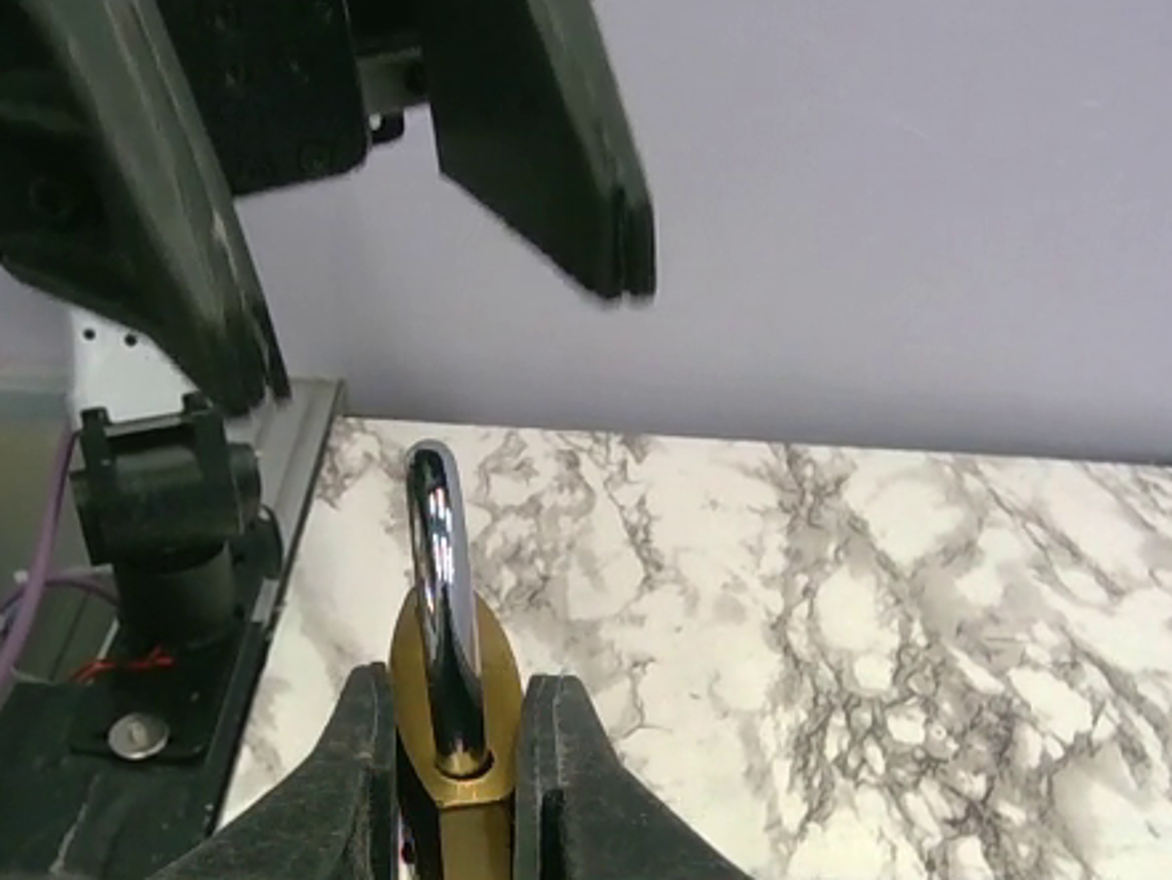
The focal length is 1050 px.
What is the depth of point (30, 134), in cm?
14.4
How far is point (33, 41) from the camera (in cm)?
13.9
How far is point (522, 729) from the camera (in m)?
0.120
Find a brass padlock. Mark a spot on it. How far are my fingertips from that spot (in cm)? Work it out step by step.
Where the fingertips would meet: at (477, 689), depth ≈ 14.9 cm
Brass padlock: at (453, 660), depth ≈ 12.5 cm
Forward = object depth - fingertip depth = 12.5 - 14.9 = -2.4 cm
Right of the fingertips ≈ -0.2 cm
Down from the fingertips ≈ -0.6 cm
Straight-line distance = sqrt(forward^2 + right^2 + down^2) = sqrt((-2.4)^2 + (-0.2)^2 + (-0.6)^2) = 2.5 cm
